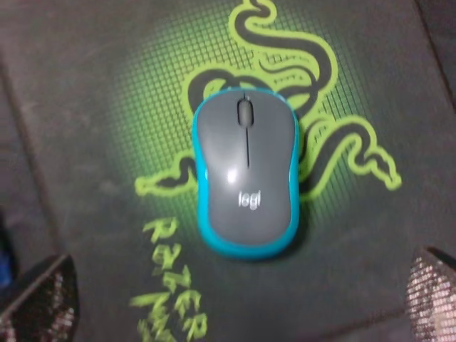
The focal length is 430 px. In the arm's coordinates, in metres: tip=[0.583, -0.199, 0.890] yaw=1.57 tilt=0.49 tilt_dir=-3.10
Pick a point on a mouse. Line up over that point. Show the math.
Mouse: pixel (244, 128)
Going straight down, the gripper lands at: (231, 249)
Gap right in the picture ≈ 0.007 m
Gap up in the picture ≈ 0.062 m
Picture right, in the arm's axes = (cos(yaw), sin(yaw)) = (cos(1.57), sin(1.57)) = (0.001, 1.000)
Picture up, in the arm's axes = (-sin(yaw), cos(yaw)) = (-1.000, 0.001)
Move = gap right × picture right + gap up × picture up = 0.007 × (0.001, 1.000) + 0.062 × (-1.000, 0.001) = (-0.062, 0.007) m
New position = tip + move = (0.583, -0.199) + (-0.062, 0.007) = (0.521, -0.192) m
Distance to move = √((-0.062)² + 0.007²) = 0.062 m
Lined up to begin with (within 0.02 m)? 0.062 ≥ 0.02, so no
